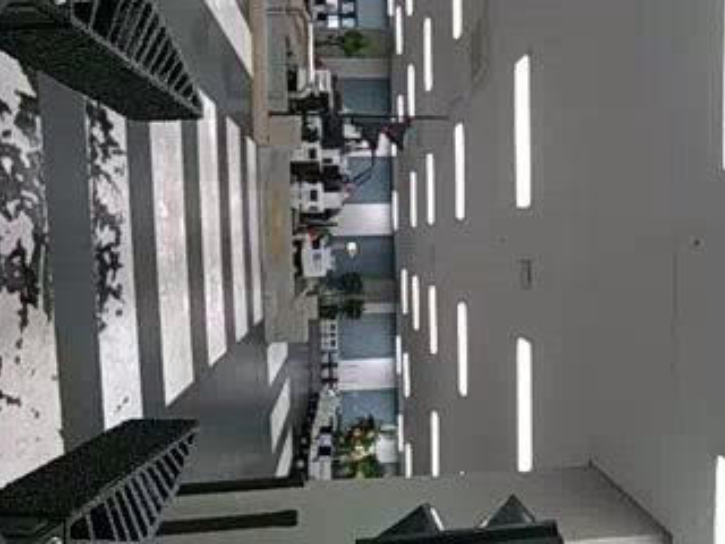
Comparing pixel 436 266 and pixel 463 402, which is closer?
pixel 463 402

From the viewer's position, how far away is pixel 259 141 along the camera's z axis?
6.440m

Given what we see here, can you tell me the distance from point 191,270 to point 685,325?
320.9 centimetres

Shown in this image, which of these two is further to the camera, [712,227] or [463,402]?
[463,402]

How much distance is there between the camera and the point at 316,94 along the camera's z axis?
9.417 m

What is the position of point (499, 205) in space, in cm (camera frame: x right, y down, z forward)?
(141.8, -69.1, 500.0)

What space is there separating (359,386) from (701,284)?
15.115 metres

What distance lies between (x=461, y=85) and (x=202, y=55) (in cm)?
361.0

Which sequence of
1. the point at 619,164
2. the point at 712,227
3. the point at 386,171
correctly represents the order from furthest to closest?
1. the point at 386,171
2. the point at 619,164
3. the point at 712,227

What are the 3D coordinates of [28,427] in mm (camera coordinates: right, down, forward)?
(-1223, 571, 1860)

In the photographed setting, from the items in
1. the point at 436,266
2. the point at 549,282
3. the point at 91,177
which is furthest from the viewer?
the point at 436,266

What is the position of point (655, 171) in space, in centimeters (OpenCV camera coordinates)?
(146.1, -50.3, 235.3)

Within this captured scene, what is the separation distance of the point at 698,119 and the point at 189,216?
10.664 feet

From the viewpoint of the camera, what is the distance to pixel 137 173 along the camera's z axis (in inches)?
112.29

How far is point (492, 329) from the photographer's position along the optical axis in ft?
17.755

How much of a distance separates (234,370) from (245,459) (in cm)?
114.1

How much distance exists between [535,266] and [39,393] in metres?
3.443

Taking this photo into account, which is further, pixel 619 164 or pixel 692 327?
pixel 619 164

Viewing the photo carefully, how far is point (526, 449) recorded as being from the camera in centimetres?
433.9

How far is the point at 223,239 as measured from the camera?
15.532 feet

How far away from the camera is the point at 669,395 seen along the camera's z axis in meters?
2.308

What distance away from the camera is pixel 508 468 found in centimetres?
502.9

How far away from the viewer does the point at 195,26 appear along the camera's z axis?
404.6cm
